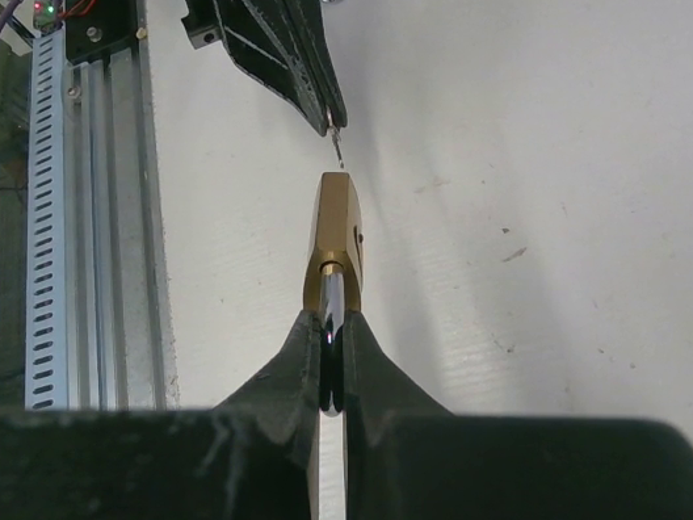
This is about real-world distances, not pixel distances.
* **Euclidean point (637, 363)–point (454, 74):** 21.5 cm.
* **further back: point (637, 363) or point (454, 74):** Point (454, 74).
* **farther target (point (53, 13), point (491, 364)):** Point (53, 13).
* **point (4, 87) range from camera:** 50.5 cm.
* **closest to lens, point (281, 242) or point (566, 265):** Point (566, 265).
* **Distance (point (4, 87), point (566, 265)):** 54.5 cm.
